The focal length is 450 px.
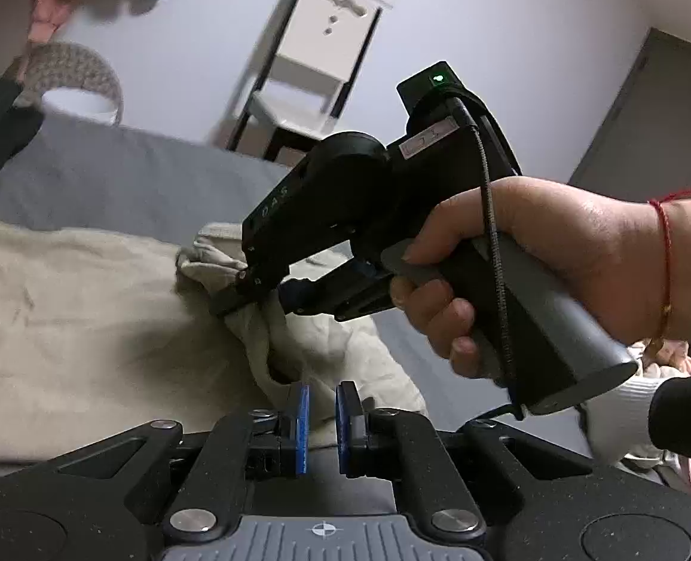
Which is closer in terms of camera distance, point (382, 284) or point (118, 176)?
point (382, 284)

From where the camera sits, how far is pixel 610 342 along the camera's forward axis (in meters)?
0.144

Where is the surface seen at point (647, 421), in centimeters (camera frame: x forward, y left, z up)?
(38.4, -32.8, -15.0)

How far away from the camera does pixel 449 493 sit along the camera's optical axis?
0.225 ft

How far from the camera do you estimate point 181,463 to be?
8.6cm

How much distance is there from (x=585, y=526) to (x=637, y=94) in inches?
124.55

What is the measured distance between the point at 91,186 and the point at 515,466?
0.412m

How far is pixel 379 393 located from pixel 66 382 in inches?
8.12

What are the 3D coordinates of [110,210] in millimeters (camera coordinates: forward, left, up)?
(347, 203, 62)

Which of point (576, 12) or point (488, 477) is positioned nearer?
point (488, 477)

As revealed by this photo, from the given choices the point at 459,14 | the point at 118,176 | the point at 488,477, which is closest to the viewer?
the point at 488,477

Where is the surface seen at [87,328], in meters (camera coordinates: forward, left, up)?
(0.230, 0.151, -0.028)

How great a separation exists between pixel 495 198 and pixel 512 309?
0.047m

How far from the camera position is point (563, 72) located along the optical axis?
2.122 meters

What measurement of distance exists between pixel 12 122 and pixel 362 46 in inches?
60.95

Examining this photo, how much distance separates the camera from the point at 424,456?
82mm

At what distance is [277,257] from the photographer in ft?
0.785

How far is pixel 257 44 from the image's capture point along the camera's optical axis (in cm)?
149.8

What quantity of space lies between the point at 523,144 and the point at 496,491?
2.566m

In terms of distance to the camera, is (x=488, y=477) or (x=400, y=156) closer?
(x=488, y=477)

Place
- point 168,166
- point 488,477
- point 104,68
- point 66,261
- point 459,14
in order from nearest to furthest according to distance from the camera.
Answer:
point 488,477, point 66,261, point 168,166, point 104,68, point 459,14

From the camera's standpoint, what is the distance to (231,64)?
151.1 cm

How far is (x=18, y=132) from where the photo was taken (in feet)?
1.102
